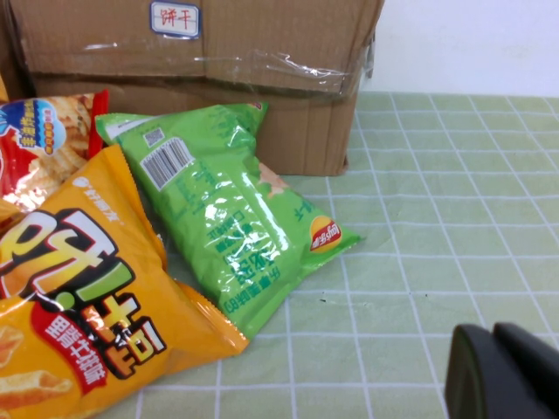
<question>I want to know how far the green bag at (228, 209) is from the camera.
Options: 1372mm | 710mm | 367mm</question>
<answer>367mm</answer>
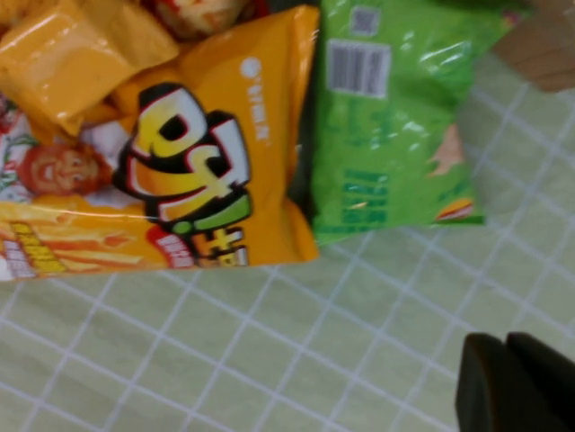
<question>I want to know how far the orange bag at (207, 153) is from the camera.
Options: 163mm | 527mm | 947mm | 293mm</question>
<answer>293mm</answer>
